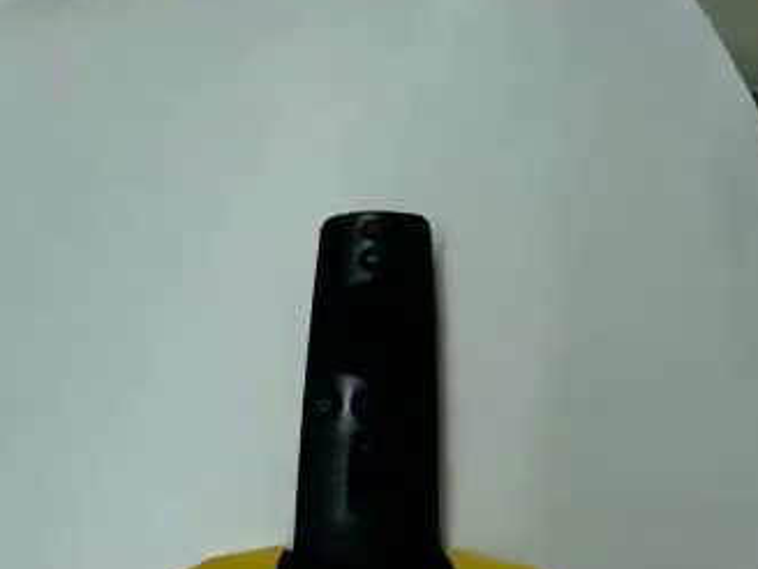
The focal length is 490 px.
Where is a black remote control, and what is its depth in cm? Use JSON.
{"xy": [366, 558], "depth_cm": 10.5}
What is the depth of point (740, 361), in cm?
14.8
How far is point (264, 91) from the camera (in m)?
0.220
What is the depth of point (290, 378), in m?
0.152
